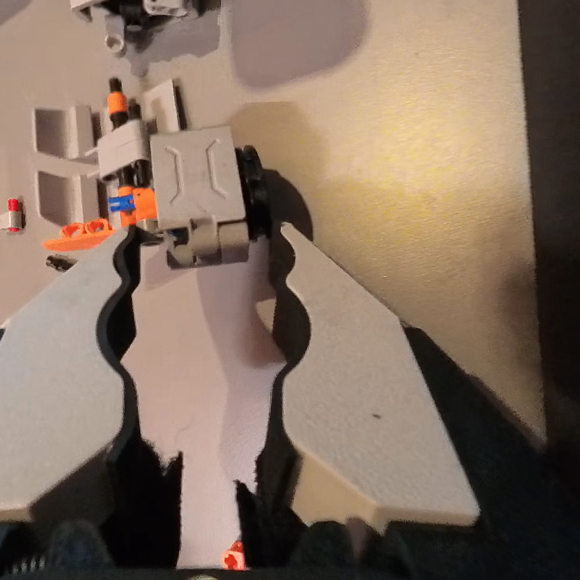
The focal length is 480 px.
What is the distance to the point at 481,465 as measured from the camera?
0.244 ft

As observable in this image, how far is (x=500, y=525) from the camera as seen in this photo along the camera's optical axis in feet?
0.22

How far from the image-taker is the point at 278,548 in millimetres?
161

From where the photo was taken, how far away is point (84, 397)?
0.240ft

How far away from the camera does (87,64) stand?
199mm

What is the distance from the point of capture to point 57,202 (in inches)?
6.61

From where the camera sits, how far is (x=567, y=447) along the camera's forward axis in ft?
0.42

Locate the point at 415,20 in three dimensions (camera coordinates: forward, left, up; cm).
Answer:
(15.2, -3.5, 8.3)

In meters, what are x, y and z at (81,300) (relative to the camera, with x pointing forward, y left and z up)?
(0.093, 0.045, -0.002)

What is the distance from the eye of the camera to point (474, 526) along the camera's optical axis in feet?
0.22

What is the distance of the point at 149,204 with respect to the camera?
0.475 ft
